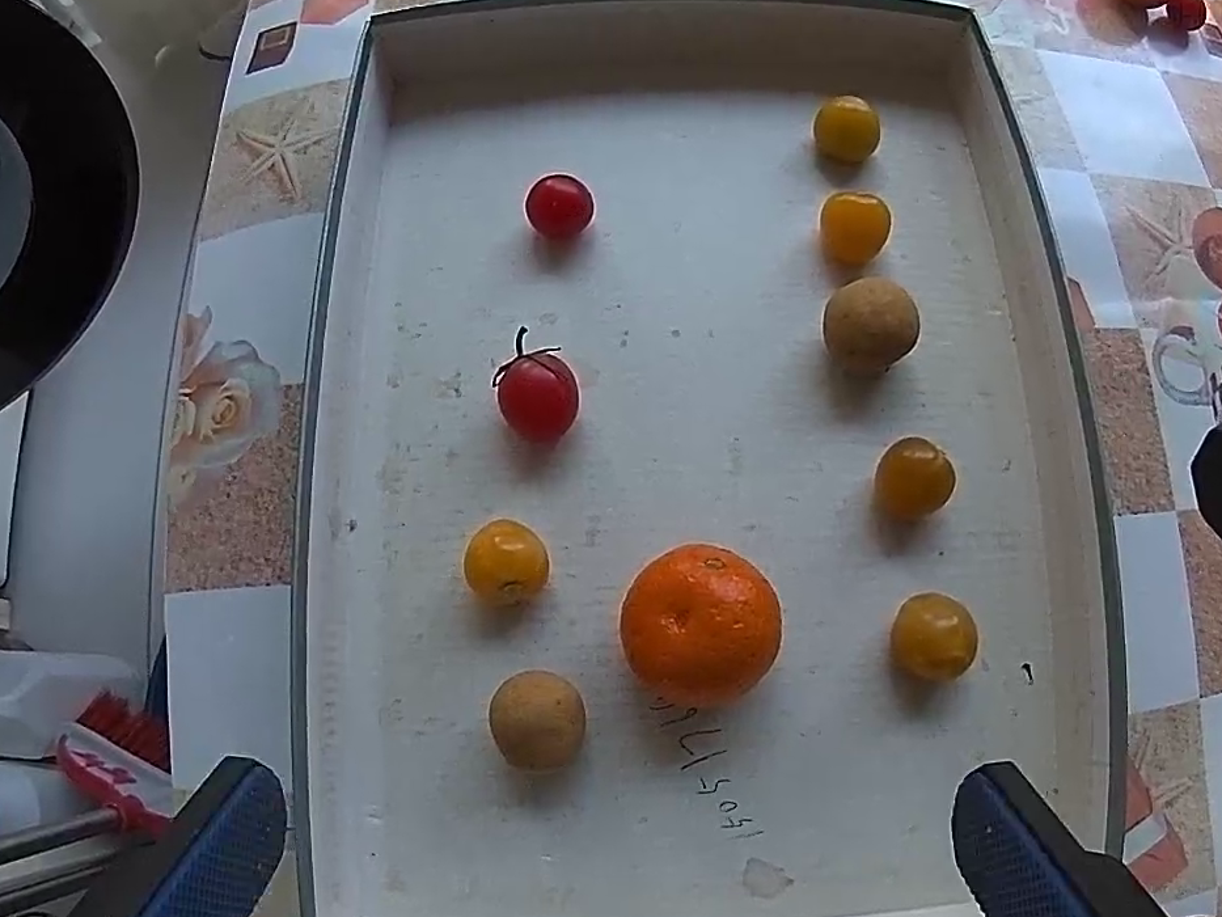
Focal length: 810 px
### narrower than 50 millimetres, the tan round fruit seen at x=538, y=710? Answer in JSON.
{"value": true}

### the yellow cherry tomato seen at x=502, y=562, width
In millimeters, please. Answer in JSON.
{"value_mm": 22}

### What is the distance between the camera and the red cherry tomato seen at x=559, y=207, in millimeters? Answer in JSON.
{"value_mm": 223}

### How far apart, point to point, are the white tray seen at x=604, y=875 and the yellow cherry tomato seen at x=502, y=562, in millimeters? Answer in JSON.
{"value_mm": 88}

